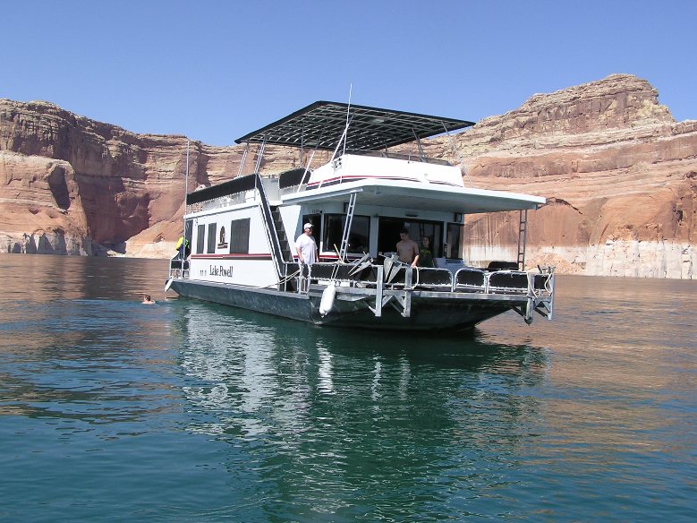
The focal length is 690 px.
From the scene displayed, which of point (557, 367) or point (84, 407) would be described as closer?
point (84, 407)

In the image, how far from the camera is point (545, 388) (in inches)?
457

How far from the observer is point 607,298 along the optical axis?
4248 cm

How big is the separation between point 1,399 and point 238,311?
1261cm

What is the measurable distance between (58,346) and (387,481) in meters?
9.72

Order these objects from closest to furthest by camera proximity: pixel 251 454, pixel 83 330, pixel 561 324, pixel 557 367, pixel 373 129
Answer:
pixel 251 454, pixel 557 367, pixel 83 330, pixel 373 129, pixel 561 324

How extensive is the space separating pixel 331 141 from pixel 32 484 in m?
17.1

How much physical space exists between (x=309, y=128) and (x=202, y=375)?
10.7 m

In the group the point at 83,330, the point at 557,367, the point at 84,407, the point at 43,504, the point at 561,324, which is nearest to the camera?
the point at 43,504

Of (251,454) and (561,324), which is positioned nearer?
(251,454)

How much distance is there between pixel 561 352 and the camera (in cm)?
1644

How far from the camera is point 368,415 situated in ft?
29.8

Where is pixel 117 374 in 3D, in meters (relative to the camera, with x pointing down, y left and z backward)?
(1.83, 3.74, -11.24)

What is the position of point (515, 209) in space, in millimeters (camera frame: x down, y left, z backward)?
(-1318, -4209, -17456)

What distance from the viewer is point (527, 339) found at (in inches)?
737

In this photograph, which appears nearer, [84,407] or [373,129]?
[84,407]

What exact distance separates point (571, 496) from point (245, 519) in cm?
302

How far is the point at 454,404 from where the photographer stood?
997cm

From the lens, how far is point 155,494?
6140 millimetres

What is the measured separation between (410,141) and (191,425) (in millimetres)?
14247

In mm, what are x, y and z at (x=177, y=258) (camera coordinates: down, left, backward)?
(-127, 6875, -27902)

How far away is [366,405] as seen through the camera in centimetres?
968

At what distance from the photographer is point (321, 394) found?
10.2m
